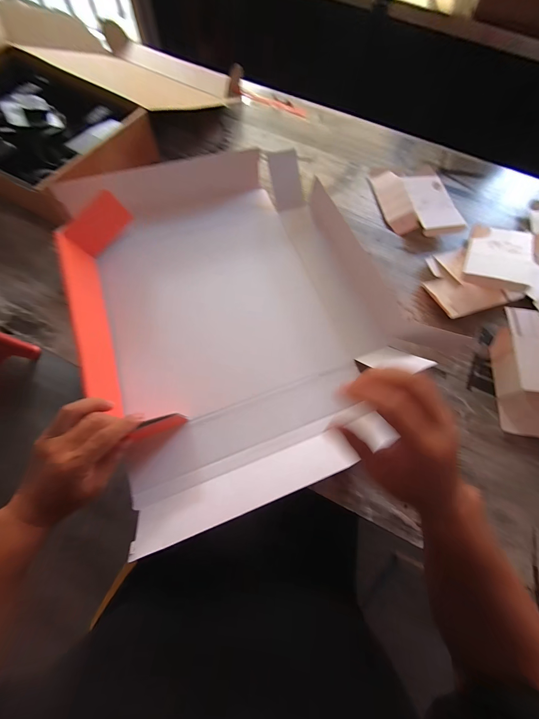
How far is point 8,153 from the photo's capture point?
1.678 feet

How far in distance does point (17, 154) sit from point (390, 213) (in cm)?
71.9

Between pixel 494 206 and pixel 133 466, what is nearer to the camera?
pixel 133 466

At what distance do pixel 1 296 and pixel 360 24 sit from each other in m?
1.194

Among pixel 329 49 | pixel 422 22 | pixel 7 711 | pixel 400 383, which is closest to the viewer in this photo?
pixel 400 383

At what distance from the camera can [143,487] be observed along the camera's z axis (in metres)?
0.355

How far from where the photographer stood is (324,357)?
17.36 inches

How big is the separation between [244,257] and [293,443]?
1.126ft

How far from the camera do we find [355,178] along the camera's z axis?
1.926 feet

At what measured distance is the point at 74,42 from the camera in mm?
665

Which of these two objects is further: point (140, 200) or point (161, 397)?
point (140, 200)

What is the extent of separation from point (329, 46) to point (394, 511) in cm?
128.7

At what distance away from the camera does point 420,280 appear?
0.494 meters

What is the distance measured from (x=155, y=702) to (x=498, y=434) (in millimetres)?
617

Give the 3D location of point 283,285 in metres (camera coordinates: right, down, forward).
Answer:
(0.025, -0.136, 0.498)

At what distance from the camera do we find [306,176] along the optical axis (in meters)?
0.580

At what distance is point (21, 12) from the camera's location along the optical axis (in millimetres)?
581

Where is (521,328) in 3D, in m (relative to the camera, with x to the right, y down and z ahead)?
(0.379, -0.046, 0.409)

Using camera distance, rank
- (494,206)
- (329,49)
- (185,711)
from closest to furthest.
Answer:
(185,711) → (494,206) → (329,49)

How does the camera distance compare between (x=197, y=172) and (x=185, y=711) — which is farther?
(x=197, y=172)

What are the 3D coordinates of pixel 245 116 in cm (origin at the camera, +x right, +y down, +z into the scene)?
(-5.6, -56.7, 64.0)

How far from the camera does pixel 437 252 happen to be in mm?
519

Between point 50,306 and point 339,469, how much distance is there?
52.4cm
